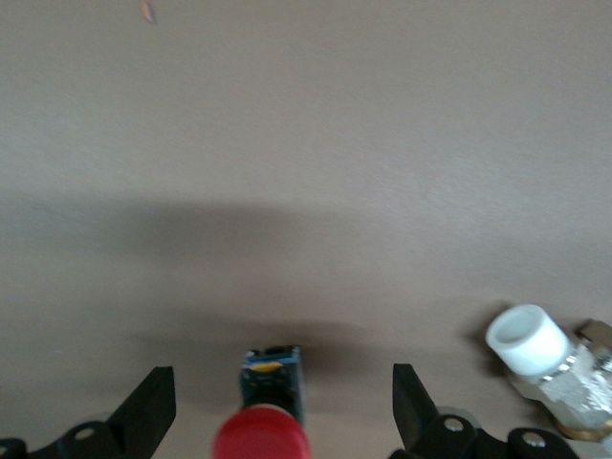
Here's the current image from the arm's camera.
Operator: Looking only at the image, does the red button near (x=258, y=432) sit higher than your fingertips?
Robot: no
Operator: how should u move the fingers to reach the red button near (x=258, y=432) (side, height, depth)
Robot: 0.009 metres left, 0.013 metres down and 0.023 metres back
